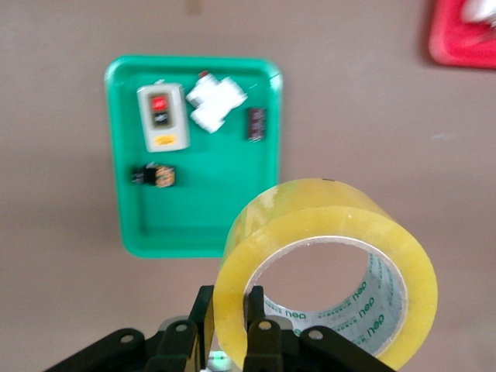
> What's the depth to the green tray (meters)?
About 0.540 m
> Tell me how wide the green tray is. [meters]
About 0.264 m
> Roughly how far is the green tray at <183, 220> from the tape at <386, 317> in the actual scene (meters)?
About 0.426 m
